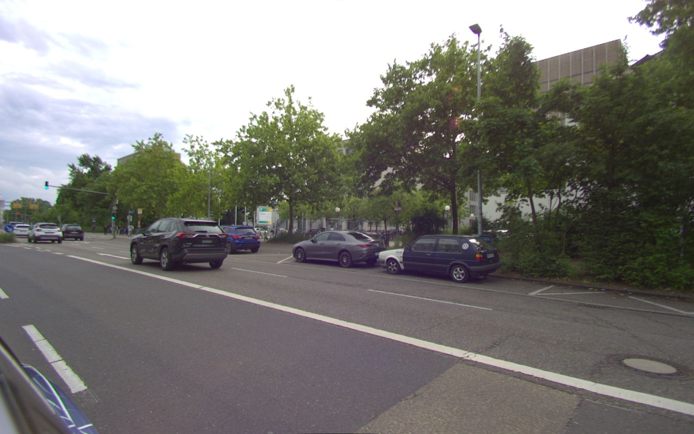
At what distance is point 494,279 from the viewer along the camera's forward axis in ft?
38.2

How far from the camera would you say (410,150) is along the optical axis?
1717cm

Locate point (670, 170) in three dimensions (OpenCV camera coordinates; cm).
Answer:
(838, -112, 920)

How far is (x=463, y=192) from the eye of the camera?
25.3 metres

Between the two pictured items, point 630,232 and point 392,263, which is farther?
point 392,263

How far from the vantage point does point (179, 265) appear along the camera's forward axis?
10.6 m

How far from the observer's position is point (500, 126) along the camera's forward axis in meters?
11.0

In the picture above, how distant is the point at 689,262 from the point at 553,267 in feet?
9.91

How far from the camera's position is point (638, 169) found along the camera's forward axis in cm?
923

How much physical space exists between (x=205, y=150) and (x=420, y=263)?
32927mm

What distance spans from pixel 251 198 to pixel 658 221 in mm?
26765

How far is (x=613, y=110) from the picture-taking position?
30.9 feet

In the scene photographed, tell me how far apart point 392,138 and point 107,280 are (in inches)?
546

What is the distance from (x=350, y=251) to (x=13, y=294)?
31.8 ft

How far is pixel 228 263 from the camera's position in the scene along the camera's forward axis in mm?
11162

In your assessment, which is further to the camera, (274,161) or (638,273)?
(274,161)

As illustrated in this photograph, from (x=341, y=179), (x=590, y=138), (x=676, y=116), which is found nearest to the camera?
(x=676, y=116)

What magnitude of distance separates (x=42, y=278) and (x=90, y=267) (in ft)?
9.45

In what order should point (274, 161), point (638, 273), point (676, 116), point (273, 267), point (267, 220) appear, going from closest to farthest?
point (676, 116) → point (638, 273) → point (273, 267) → point (274, 161) → point (267, 220)

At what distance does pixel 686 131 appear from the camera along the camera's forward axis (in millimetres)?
8429

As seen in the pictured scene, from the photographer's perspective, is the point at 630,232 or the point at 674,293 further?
the point at 630,232

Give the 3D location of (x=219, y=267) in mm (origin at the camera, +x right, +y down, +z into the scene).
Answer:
(-3922, 1632, 11618)

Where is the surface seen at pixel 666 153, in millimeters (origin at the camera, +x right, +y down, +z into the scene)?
(7597, -1404, 8428)
